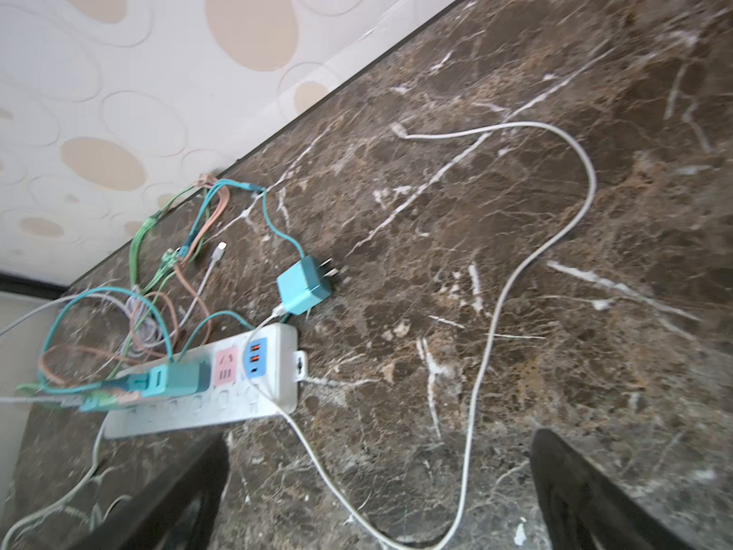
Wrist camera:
Input: Report the depth value at the long power strip at (205,409). Measure in centimetres. No need to be exact.
Output: About 32 cm.
Input: Which object has the greater depth, the point at (478,300) or the point at (675,450)?
Output: The point at (478,300).
Input: Which is farther out, the point at (169,242) or the point at (461,35)?
Output: The point at (169,242).
Input: Is it the point at (199,247) or the point at (476,166) that's closer to the camera?
Output: The point at (476,166).
Input: What is the depth value of the point at (77,452) in centimetres? No need to be exact.
Output: About 49 cm.
